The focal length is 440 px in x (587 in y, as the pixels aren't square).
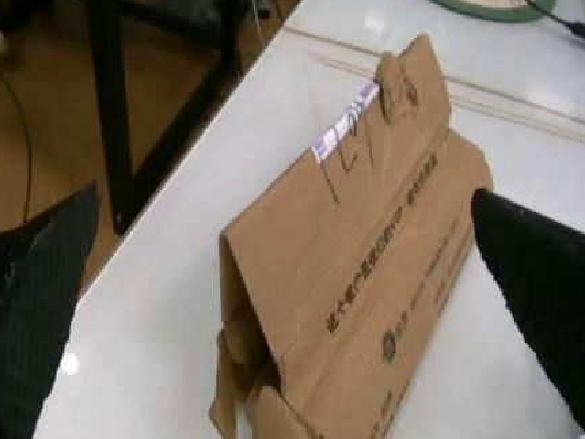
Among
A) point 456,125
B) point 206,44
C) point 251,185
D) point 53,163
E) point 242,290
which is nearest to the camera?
point 242,290

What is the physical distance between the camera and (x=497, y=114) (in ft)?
1.364

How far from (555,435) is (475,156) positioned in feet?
0.457

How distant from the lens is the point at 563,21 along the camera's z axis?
51.1cm

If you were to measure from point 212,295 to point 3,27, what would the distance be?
1903 mm

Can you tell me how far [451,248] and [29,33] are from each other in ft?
6.435

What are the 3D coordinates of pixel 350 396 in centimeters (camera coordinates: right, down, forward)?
(2.7, 6.2, 21.4)

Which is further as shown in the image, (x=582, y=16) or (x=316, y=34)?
(x=582, y=16)

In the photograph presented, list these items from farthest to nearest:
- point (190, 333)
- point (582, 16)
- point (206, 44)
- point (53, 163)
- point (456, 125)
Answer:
point (206, 44)
point (53, 163)
point (582, 16)
point (456, 125)
point (190, 333)

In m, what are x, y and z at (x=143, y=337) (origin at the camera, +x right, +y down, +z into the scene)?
(-0.085, 0.051, 0.245)

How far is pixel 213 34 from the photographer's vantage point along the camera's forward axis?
5.542ft

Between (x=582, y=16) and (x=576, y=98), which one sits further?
(x=582, y=16)

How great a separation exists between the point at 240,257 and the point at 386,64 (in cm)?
14.3

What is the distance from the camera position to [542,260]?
10.2 centimetres

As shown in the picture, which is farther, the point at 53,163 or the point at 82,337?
the point at 53,163

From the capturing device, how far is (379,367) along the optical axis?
0.229 meters

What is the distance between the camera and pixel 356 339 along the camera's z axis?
22.6 cm

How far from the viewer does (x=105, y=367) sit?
232mm

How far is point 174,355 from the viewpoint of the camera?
24.3 centimetres

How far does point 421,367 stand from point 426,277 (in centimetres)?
3.9

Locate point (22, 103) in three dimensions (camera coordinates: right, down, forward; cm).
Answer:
(-98.2, -31.4, 148.0)

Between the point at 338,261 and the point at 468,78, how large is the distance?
28.6 centimetres

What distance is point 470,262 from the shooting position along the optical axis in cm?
31.4
